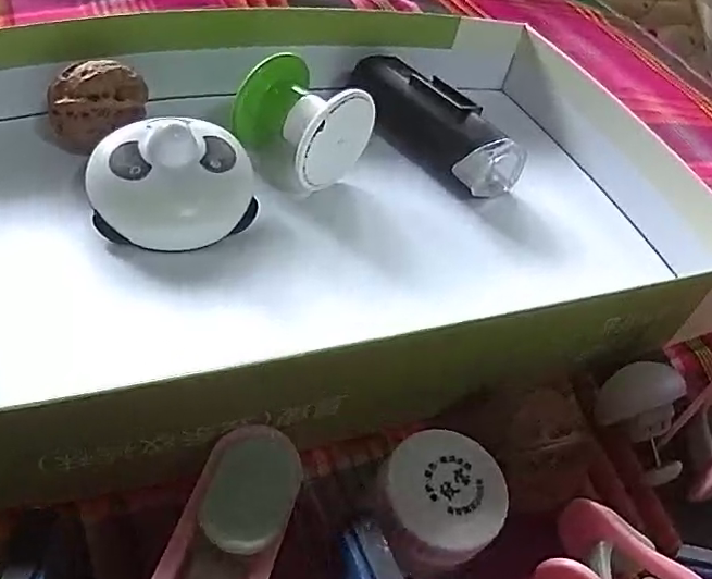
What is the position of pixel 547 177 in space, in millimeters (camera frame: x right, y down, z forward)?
(74, -43, 248)

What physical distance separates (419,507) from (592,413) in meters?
0.07

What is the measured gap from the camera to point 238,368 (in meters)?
0.11

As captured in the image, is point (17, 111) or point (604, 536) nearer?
point (604, 536)

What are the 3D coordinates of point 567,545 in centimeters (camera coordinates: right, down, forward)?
(5.0, 5.5, 13.8)

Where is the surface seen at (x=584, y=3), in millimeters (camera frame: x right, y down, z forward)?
(190, -224, 478)

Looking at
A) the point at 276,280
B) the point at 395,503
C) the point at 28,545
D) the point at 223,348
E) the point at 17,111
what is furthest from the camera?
the point at 17,111

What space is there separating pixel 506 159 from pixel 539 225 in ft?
0.09

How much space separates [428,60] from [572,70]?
0.06m

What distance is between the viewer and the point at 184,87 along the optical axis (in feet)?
0.72

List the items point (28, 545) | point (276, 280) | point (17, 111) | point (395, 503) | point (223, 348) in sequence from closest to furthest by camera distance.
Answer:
point (28, 545)
point (395, 503)
point (223, 348)
point (276, 280)
point (17, 111)

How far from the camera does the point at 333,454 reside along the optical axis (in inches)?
5.65

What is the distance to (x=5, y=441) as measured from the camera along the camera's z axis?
0.10 m

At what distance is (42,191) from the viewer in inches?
6.93

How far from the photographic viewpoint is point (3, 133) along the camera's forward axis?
191 millimetres

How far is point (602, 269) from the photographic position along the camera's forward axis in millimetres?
217

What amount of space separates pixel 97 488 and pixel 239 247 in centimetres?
8.1

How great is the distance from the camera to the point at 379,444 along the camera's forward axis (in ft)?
0.49

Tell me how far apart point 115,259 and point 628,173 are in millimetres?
188

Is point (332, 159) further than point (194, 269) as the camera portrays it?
Yes

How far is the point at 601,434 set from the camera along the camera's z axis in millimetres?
165

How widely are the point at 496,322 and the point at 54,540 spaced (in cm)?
9.2

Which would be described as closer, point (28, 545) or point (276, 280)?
point (28, 545)
